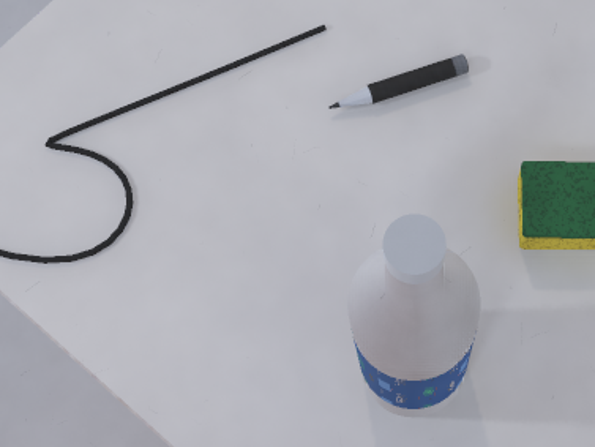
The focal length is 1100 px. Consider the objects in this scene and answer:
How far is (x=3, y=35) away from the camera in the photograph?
1.639 meters

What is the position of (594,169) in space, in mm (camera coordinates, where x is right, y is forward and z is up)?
(219, 797, 40)

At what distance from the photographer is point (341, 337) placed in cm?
81.4

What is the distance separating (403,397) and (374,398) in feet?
0.271

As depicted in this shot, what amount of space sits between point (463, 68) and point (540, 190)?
0.410ft

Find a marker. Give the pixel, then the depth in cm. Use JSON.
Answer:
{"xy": [407, 82], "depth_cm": 85.6}

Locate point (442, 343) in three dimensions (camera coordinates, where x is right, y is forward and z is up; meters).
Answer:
(0.079, 0.601, -0.066)

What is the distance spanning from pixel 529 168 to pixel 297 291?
19.5cm

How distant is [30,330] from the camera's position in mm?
1498

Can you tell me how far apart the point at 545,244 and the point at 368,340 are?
0.243 metres

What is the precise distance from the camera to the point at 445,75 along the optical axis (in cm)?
85.7

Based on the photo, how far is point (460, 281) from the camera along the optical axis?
1.960 ft

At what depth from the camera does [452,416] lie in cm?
78.7

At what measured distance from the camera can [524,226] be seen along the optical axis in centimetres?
78.9

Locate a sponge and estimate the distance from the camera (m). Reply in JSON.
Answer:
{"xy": [580, 206], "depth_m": 0.789}

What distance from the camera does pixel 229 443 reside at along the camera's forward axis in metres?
0.798

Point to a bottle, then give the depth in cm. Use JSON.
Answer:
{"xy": [414, 318], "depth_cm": 57.9}
